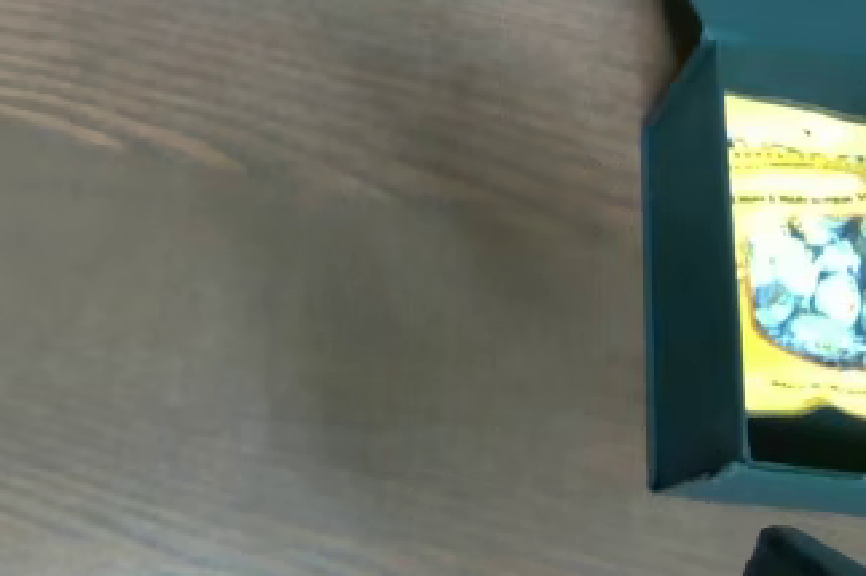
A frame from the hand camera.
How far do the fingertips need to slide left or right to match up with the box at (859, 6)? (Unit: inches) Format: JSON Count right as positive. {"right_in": 9.5}
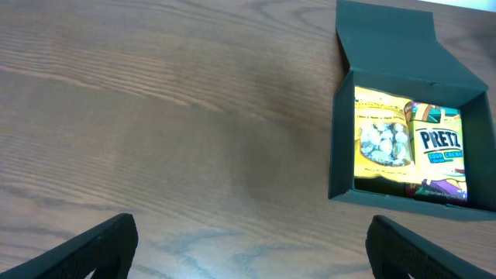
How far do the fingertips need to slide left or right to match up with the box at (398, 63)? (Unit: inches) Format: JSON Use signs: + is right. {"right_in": 9.4}
